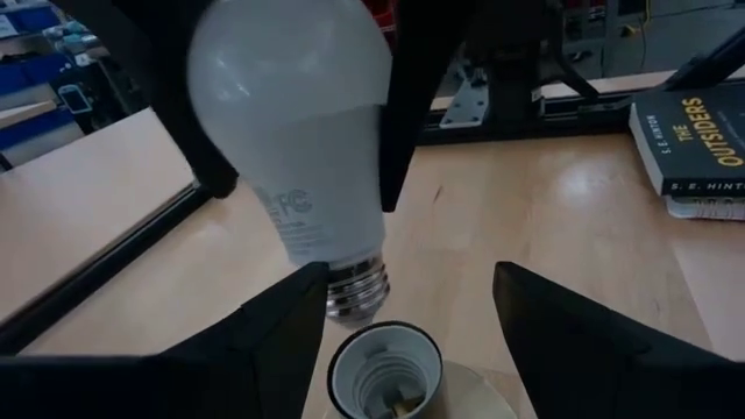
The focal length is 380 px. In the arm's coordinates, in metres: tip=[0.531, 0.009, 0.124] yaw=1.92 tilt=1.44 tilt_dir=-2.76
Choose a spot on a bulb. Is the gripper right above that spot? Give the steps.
Bulb: at (297, 134)
Spot straight below the gripper: (429, 378)
Gap right in the image ≈ -0.021 m
Gap up in the image ≈ -0.001 m
Image right, in the arm's axes = (cos(yaw), sin(yaw)) = (cos(1.92), sin(1.92)) = (-0.342, 0.940)
Image up, in the arm's axes = (-sin(yaw), cos(yaw)) = (-0.940, -0.342)
Move = gap right × image right + gap up × image up = -0.021 × (-0.342, 0.940) + (-0.001) × (-0.940, -0.342) = (0.008, -0.019) m
New position = tip + move = (0.531, 0.009) + (0.008, -0.019) = (0.539, -0.010) m
Length of the move = √(0.008² + (-0.019)²) = 0.021 m
Lined up (within 0.02 m)? 0.021 ≥ 0.02, so no
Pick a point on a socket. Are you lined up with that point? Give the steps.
Socket: at (385, 371)
Spot straight below the gripper: (429, 378)
Gap right in the image ≈ -0.016 m
Gap up in the image ≈ 0.006 m
Image right, in the arm's axes = (cos(yaw), sin(yaw)) = (cos(1.92), sin(1.92)) = (-0.342, 0.940)
Image up, in the arm's axes = (-sin(yaw), cos(yaw)) = (-0.940, -0.342)
Move = gap right × image right + gap up × image up = -0.016 × (-0.342, 0.940) + 0.006 × (-0.940, -0.342) = (0.000, -0.017) m
New position = tip + move = (0.531, 0.009) + (0.000, -0.017) = (0.531, -0.008) m
Length of the move = √(0.000² + (-0.017)²) = 0.017 m
Lined up (within 0.02 m)? 0.017 < 0.02, so yes
